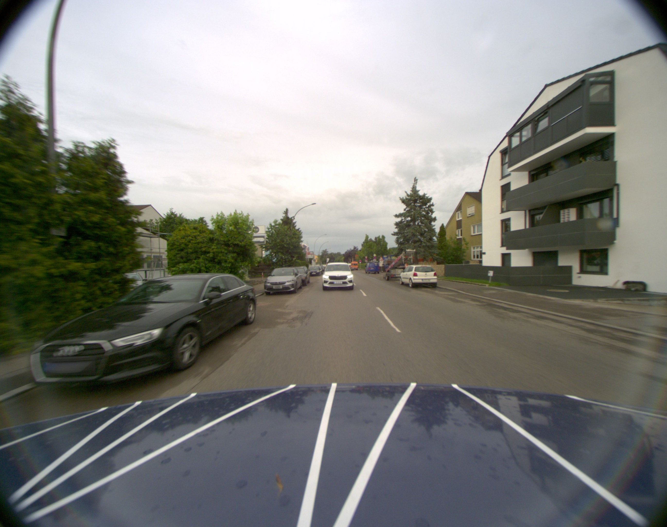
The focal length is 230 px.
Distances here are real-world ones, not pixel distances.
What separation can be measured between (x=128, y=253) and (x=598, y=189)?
19575mm

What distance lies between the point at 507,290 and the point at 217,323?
14.3m

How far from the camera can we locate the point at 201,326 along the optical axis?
157 inches

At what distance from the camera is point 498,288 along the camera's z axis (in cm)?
1340

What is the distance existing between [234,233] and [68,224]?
8.57 metres

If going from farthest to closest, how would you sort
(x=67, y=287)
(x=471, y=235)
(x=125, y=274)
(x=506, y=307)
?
(x=471, y=235), (x=506, y=307), (x=125, y=274), (x=67, y=287)

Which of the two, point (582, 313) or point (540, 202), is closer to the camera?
point (582, 313)

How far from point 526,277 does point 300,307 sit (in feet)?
44.0

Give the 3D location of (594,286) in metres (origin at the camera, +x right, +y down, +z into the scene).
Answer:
(14.01, 1.09, 12.61)

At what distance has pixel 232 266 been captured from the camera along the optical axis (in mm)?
14129

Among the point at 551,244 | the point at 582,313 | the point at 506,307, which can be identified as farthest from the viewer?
the point at 551,244

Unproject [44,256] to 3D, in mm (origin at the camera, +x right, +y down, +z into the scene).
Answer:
(-5701, -182, 4603)

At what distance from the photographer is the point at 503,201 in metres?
19.4

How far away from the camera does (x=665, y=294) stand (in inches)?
391

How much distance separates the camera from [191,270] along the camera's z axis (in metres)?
12.4

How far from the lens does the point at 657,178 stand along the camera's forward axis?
1009 centimetres

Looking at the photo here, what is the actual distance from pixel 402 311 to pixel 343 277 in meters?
6.43

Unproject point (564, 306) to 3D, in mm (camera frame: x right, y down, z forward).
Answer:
(8222, 1436, 8391)

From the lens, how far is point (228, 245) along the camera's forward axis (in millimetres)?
13409

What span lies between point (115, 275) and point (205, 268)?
717 cm

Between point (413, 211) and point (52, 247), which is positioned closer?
point (52, 247)

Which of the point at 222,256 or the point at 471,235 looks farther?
the point at 471,235

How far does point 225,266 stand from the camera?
13296 mm
